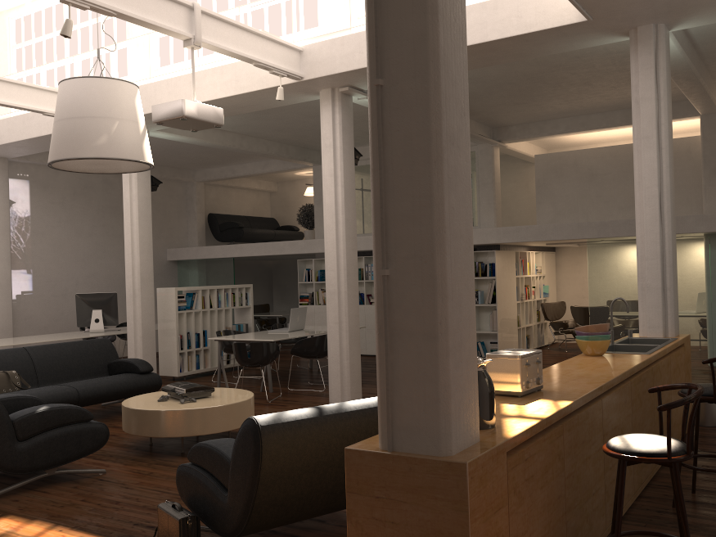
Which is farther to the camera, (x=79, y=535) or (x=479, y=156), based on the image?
(x=479, y=156)

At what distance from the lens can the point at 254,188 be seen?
79.5 feet

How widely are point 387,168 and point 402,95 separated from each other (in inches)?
14.3

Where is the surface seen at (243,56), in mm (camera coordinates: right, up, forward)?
(-1532, 2840, 9720)

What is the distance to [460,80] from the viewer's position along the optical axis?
3.70 meters

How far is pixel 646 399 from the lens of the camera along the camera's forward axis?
268 inches

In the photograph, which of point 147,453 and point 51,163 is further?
point 51,163

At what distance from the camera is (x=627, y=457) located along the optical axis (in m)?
4.18

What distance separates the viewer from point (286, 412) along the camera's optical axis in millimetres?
4970

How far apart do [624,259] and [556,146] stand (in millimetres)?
5783

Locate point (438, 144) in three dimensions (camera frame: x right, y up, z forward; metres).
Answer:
(0.39, 0.60, 3.50)

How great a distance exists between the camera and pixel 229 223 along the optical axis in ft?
72.1

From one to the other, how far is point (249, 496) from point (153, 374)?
7.16m

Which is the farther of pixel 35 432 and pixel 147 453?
pixel 147 453

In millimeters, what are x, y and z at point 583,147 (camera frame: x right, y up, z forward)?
(6087, 3252, 19569)

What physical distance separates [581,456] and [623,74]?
30.4 feet

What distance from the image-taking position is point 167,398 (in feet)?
29.3

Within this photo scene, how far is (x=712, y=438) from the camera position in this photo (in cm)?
851

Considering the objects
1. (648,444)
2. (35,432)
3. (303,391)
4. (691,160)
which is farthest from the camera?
(691,160)

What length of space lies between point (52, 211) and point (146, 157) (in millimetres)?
9643

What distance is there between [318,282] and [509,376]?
46.7ft

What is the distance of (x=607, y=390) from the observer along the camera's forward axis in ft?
18.3

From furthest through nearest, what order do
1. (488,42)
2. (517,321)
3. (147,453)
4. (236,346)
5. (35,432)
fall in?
(517,321) → (236,346) → (488,42) → (147,453) → (35,432)
